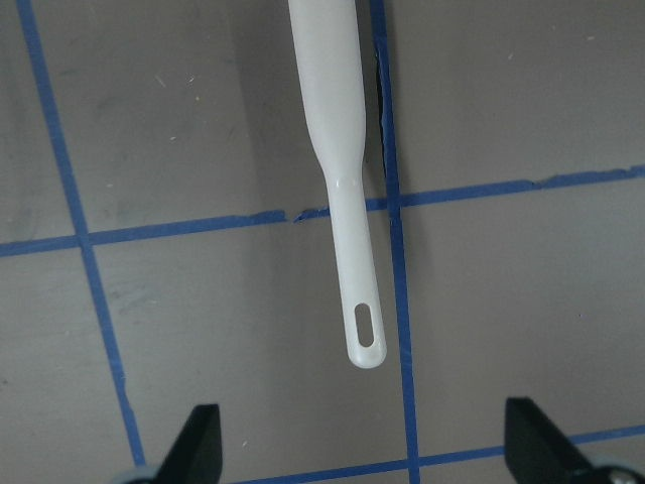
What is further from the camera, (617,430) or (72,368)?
(617,430)

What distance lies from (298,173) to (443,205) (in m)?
0.114

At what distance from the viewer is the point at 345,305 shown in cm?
29.6

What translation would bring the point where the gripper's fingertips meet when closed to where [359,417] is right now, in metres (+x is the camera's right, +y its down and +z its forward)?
(0.019, 0.094, 0.246)

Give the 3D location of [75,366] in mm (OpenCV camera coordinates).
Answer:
(-203, 100, 381)

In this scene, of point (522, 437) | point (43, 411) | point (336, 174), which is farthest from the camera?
point (43, 411)

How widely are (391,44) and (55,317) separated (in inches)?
12.91

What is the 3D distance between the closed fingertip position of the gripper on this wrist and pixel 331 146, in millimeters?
181

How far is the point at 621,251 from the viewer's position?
1.235 ft

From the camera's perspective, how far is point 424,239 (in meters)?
0.366

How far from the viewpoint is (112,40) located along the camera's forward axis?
12.54 inches

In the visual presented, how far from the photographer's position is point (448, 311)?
15.09 inches

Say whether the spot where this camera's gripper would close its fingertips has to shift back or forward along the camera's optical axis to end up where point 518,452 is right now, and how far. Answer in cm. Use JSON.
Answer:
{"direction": "back", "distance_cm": 2.5}

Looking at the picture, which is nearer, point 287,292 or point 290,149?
point 290,149

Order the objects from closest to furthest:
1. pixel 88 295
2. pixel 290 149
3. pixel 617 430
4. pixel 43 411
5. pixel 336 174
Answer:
pixel 336 174
pixel 290 149
pixel 88 295
pixel 43 411
pixel 617 430

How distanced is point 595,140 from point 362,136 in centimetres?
18.9

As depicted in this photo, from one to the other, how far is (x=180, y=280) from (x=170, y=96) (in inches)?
5.43

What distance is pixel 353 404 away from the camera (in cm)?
40.3

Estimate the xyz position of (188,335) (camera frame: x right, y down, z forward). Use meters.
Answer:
(-0.109, 0.074, 0.378)

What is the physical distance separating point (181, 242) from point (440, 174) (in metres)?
0.203

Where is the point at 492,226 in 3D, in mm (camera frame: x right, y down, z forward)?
(132, -14, 366)

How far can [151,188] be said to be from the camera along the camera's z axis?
13.63 inches

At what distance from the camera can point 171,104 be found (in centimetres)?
33.1

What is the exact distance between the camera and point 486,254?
37.2cm

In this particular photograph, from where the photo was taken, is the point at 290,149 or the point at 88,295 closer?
the point at 290,149

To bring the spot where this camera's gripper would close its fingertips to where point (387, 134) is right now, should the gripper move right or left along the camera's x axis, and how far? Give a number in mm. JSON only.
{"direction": "right", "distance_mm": 34}

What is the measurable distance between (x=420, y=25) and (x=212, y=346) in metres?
0.289
